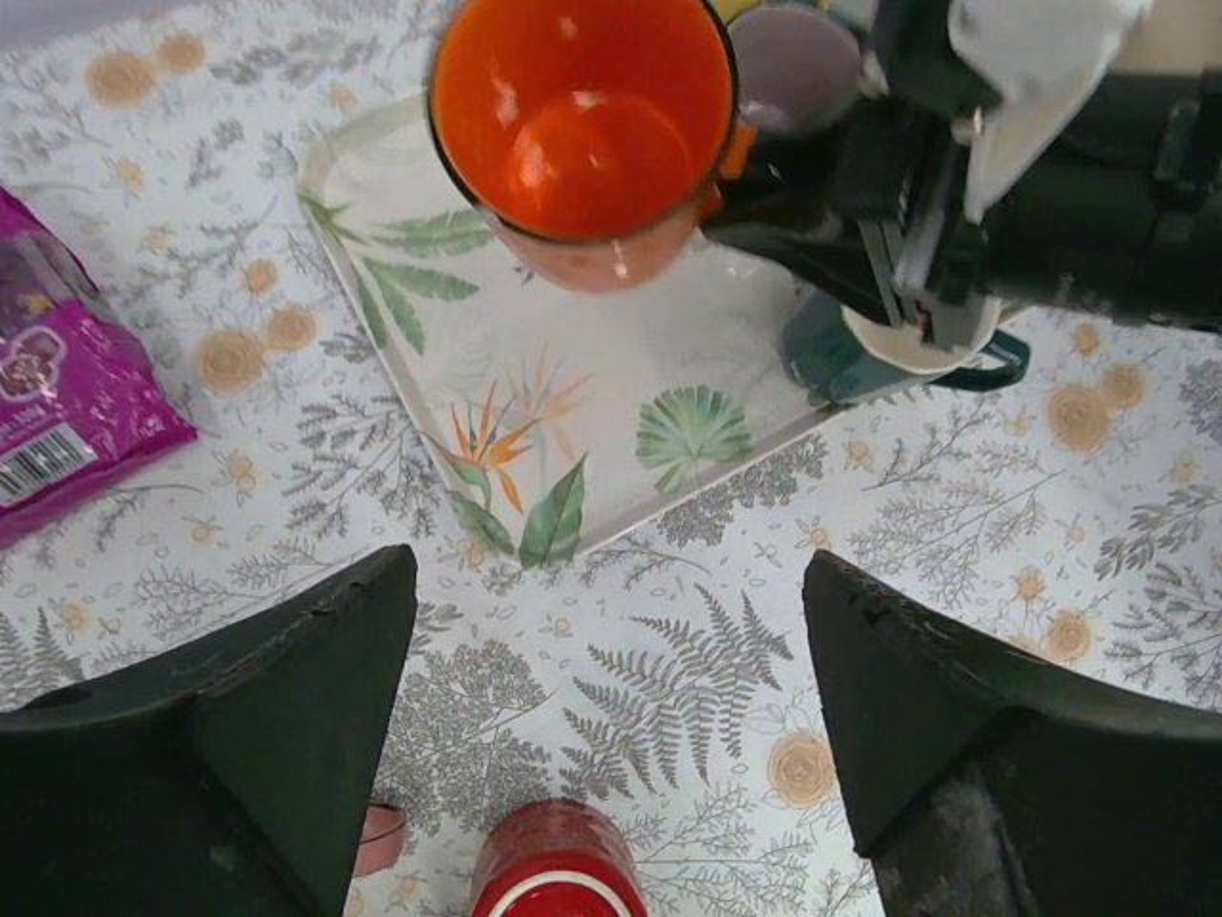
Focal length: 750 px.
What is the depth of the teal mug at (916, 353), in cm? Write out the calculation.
Real size ≈ 12.7 cm
Edge pixels: (782, 345), (1028, 361)
Apparent size = √((1028 − 782)² + (361 − 345)²) = 247 px
Distance from the camera = focal length × real size / apparent size = 750 × 12.7 / 247 = 38.6 cm
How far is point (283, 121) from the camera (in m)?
0.471
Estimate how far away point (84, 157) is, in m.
0.454
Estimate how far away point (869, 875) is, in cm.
10.9
